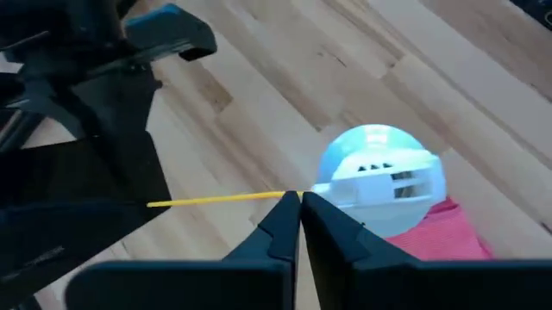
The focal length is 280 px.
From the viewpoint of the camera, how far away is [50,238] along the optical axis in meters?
0.162

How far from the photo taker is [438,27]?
29.8 cm

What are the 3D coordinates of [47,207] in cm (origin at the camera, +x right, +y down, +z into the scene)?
(-13.5, 3.0, 16.1)

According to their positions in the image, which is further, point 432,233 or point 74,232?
point 432,233

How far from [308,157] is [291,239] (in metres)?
0.269

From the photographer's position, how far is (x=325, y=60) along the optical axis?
33.1 centimetres

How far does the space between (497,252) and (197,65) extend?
407 mm

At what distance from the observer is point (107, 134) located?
0.192m

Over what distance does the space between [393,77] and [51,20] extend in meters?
0.300

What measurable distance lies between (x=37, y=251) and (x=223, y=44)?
30.1cm

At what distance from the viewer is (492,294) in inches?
1.39

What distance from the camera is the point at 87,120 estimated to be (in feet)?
0.611

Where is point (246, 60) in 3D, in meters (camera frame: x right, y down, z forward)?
(-0.041, -0.124, 0.359)

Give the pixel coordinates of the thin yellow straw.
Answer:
[215, 200]

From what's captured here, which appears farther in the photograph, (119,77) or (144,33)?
(119,77)

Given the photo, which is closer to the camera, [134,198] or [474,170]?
[134,198]

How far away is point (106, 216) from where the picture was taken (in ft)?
0.637

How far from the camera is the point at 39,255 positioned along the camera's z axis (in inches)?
6.18
